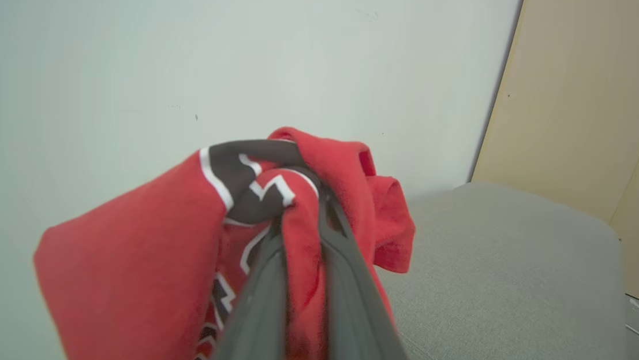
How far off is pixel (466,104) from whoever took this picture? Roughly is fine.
From the lens, pixel (466,104) is about 1216 mm away.
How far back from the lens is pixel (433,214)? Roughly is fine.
The range from the camera to pixel (433,214) is 789 mm.
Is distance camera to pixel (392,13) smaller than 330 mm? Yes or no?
no
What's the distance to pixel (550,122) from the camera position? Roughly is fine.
Pixel (550,122) appears at a camera distance of 1200 mm.
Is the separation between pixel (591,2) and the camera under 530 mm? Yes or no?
no
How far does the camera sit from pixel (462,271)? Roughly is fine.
The estimated depth of pixel (462,271) from the camera is 557 mm.
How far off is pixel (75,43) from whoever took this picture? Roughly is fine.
Pixel (75,43) appears at a camera distance of 334 mm.
